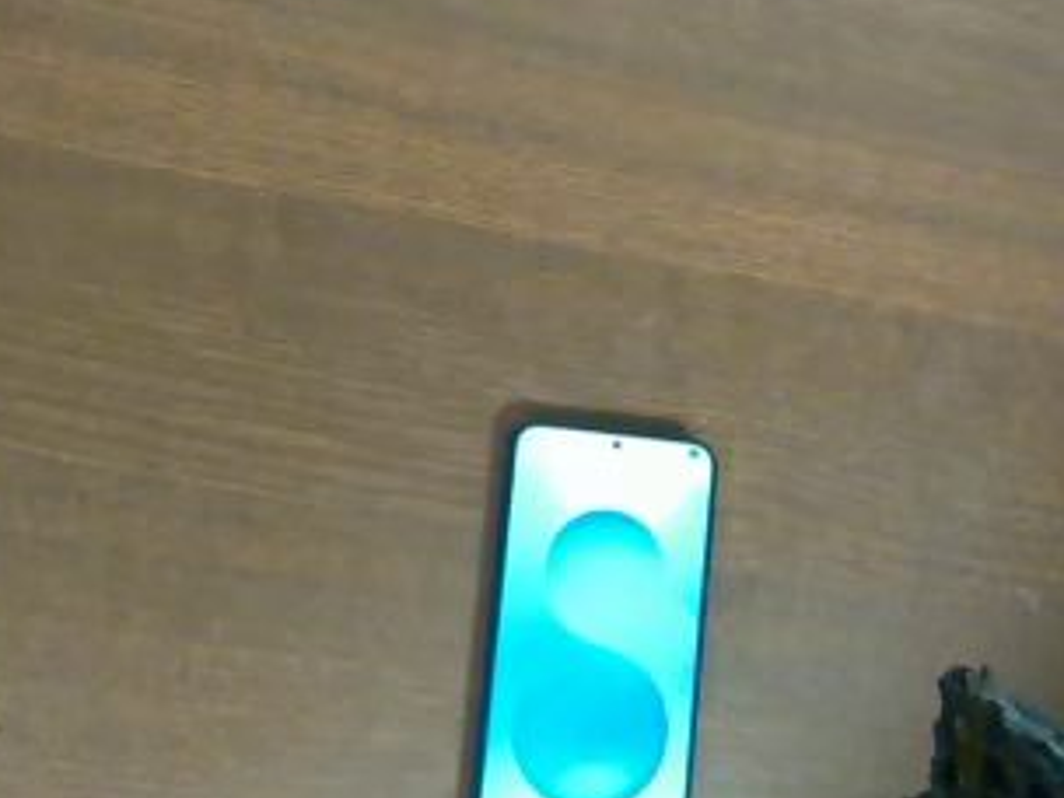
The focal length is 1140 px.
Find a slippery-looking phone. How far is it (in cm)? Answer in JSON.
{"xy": [603, 530], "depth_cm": 40.1}
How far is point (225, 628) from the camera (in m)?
0.38
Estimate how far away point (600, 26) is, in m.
0.43
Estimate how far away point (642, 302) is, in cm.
42.3
